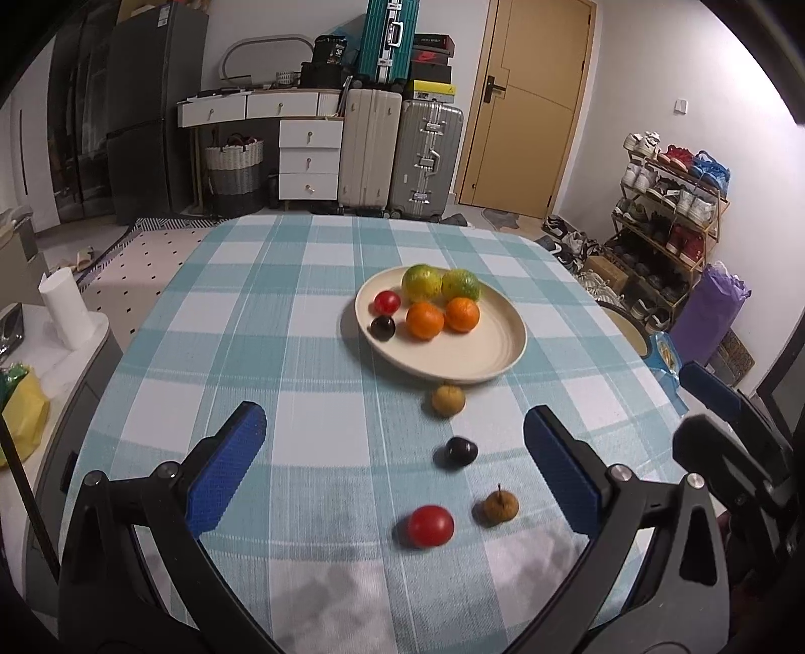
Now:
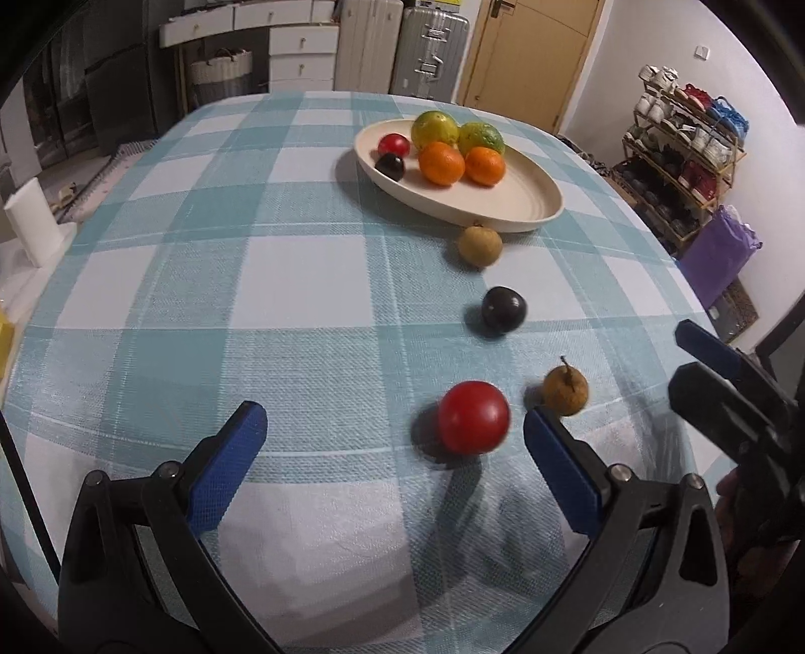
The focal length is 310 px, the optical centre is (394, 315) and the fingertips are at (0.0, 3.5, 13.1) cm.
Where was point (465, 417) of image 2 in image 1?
[424, 528]
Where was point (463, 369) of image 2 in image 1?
[429, 493]
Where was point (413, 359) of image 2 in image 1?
[395, 487]
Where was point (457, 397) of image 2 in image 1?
[420, 515]
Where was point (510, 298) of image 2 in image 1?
[465, 444]
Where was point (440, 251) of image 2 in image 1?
[419, 403]
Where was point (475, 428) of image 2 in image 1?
[430, 534]
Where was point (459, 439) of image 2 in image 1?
[420, 540]
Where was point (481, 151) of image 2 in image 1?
[459, 302]
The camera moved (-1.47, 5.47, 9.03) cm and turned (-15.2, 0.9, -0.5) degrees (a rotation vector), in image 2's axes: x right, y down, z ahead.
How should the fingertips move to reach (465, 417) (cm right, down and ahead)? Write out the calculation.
Same point in image 1: (424, 528)
Lens distortion: significant, but it mostly cancels in the depth
With the camera's turn undone = (424, 528) rotated by (15.2, -0.9, 0.5) degrees = (414, 424)
Parallax in x = 414 - 465 = -51 px
Pixels from centre = 414 - 394 = 20 px
Depth = (focal length × move right - pixels from centre × move ahead) / parallax = (310 × (-1.47) - 20 × 9.03) / (-51) = (-455.7 - 180.6) / (-51) = -636.3 / (-51) = 12.5 cm
Right of the camera ≈ 3.0 cm
Down from the camera ≈ 4.4 cm
From the fingertips = (right, down, depth) - fingertips = (3.0, 4.4, 12.5) - (0.0, 3.5, 13.1) = (3.0, 0.9, -0.6) cm
Would closing now pinch that exact spot? maybe
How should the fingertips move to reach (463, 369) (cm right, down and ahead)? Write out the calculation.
Same point in image 1: (429, 493)
Lens distortion: significant, but it mostly cancels in the depth
With the camera's turn undone = (429, 493) rotated by (15.2, -0.9, 0.5) degrees = (420, 396)
Parallax in x = 420 - 463 = -43 px
Pixels from centre = 420 - 394 = 26 px
Depth = (focal length × move right - pixels from centre × move ahead) / parallax = (310 × (-1.47) - 26 × 9.03) / (-43) = (-455.7 - 234.78) / (-43) = -690.48 / (-43) = 16.1 cm
Right of the camera ≈ 3.7 cm
Down from the camera ≈ 2.9 cm
From the fingertips = (right, down, depth) - fingertips = (3.7, 2.9, 16.1) - (0.0, 3.5, 13.1) = (3.7, -0.6, 3.0) cm
Would closing now pinch that exact spot? no
